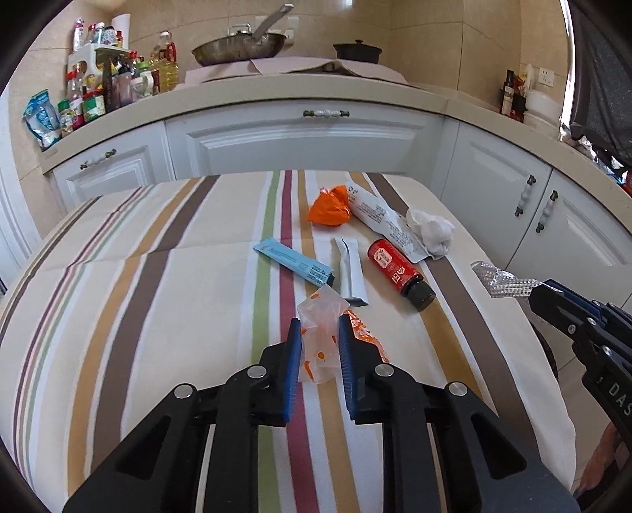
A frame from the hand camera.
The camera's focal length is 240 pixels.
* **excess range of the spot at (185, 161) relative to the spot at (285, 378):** 41.1 centimeters
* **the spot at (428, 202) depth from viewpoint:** 33.2 centimeters
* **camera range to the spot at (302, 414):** 12.1 centimeters
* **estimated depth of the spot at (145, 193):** 34.3 centimeters
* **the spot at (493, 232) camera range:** 56.0 centimeters
